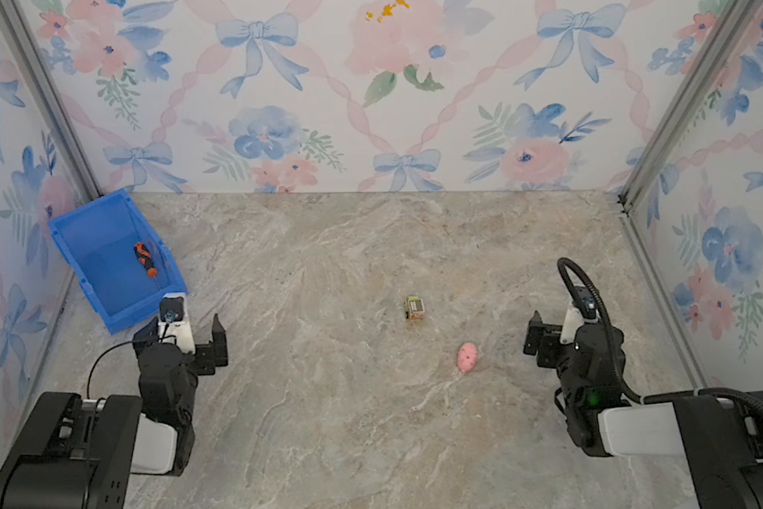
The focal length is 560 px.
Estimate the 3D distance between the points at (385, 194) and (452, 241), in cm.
18.4
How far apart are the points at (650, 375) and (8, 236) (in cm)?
112.3
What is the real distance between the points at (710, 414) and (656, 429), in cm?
10.2
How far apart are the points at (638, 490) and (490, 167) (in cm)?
66.4
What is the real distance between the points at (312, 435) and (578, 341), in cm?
42.9
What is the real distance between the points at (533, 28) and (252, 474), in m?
0.874
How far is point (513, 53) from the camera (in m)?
1.005
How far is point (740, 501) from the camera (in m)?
0.452
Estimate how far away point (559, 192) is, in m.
1.242
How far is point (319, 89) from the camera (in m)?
1.063
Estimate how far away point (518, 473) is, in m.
0.861
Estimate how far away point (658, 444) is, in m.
0.595
